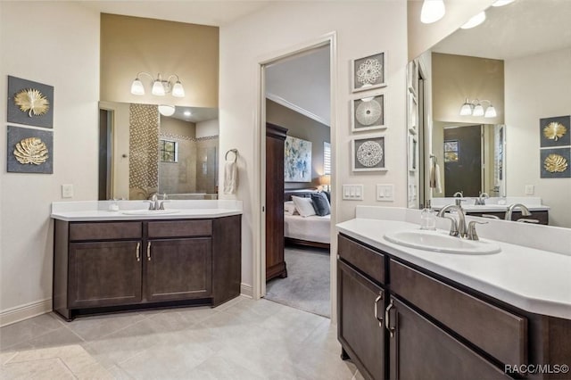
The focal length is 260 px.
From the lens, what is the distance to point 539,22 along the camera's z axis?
109 centimetres

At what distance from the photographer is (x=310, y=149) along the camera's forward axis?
19.5 feet

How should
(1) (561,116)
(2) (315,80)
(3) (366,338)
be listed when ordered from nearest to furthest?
(1) (561,116) → (3) (366,338) → (2) (315,80)

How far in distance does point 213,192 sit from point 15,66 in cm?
188

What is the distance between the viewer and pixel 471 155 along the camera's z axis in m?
1.43

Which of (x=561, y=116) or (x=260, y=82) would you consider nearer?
(x=561, y=116)

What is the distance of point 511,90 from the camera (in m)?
1.21

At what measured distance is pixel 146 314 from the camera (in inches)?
88.2

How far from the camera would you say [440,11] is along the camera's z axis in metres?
1.57

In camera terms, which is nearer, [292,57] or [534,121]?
[534,121]

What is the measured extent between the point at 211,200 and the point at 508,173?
96.7 inches

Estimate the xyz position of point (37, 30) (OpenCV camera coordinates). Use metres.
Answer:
(-2.11, -1.35, 2.24)

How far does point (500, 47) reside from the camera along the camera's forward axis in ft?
4.10

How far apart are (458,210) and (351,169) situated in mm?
844

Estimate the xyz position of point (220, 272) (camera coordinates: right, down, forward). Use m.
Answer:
(-0.59, 0.76, 2.41)

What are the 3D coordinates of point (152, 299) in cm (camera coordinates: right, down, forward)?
(-113, 93, 223)

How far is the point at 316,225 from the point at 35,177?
11.0 feet

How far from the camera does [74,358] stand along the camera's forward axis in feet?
5.50

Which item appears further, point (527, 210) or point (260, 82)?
point (260, 82)

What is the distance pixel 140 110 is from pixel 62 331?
2.03m

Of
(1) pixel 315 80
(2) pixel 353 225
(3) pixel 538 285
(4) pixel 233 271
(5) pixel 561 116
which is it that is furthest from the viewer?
(1) pixel 315 80

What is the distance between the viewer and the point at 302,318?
2219mm

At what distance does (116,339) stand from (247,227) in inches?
52.1
